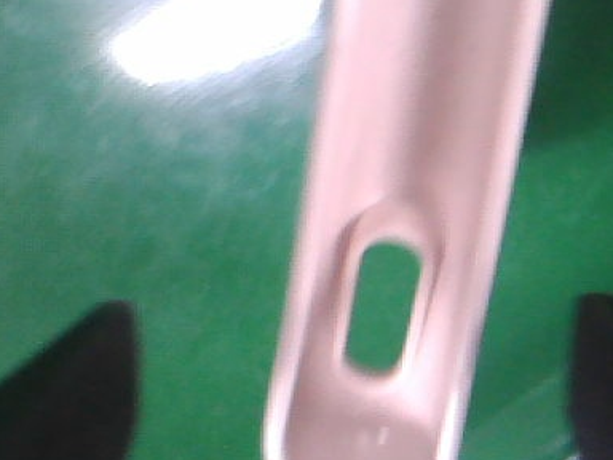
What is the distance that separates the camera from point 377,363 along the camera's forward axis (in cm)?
23.7

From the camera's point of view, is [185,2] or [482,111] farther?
[185,2]

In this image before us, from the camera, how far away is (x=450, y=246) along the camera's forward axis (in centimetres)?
15.1

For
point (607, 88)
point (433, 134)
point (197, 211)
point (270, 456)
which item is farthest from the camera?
point (197, 211)

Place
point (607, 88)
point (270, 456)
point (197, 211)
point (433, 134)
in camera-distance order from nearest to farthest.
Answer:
point (270, 456), point (433, 134), point (607, 88), point (197, 211)

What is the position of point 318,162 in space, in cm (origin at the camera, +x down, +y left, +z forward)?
(-1.7, -0.3, 19.3)

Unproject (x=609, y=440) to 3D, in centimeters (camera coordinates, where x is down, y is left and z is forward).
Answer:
(2.8, -4.0, 10.6)

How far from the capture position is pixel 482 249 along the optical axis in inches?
5.83

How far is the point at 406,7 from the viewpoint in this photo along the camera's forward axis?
15.5 centimetres

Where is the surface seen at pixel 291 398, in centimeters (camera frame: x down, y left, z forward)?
(2.6, 0.2, 12.6)

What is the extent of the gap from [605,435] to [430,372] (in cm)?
3.1

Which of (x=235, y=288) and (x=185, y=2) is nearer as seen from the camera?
(x=185, y=2)

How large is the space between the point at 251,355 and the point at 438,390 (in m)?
0.125

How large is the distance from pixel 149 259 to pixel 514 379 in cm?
11.2

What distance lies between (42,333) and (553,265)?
0.513 feet

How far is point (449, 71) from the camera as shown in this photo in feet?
0.484

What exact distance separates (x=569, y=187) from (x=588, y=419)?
0.313ft

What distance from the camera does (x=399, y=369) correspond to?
0.442 ft

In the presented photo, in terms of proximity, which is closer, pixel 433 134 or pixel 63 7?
pixel 433 134

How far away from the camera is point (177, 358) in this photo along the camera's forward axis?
0.830 ft

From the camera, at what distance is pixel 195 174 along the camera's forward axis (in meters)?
0.215

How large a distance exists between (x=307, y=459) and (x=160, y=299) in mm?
121

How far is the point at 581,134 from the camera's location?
0.189 meters
